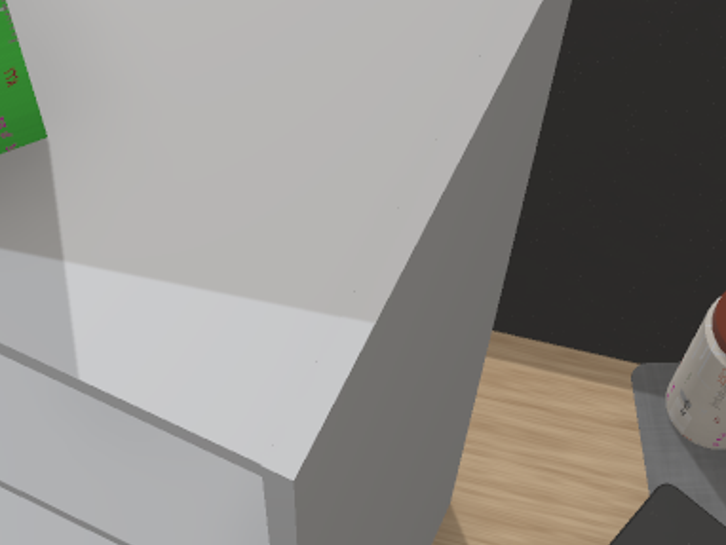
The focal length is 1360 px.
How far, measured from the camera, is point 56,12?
1.389 ft

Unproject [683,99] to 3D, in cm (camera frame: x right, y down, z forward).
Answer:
(29.4, -15.9, 125.2)

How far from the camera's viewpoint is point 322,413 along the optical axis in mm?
361

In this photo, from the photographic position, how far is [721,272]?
4.897ft

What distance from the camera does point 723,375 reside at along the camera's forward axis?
91.5cm

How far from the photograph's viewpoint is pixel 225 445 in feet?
1.170

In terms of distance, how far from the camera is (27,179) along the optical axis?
394mm

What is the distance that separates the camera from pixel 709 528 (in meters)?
0.978

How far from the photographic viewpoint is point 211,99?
1.342ft

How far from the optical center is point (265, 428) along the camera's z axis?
1.178 ft

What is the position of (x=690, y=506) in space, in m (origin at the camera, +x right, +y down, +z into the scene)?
(0.234, 0.166, 0.985)
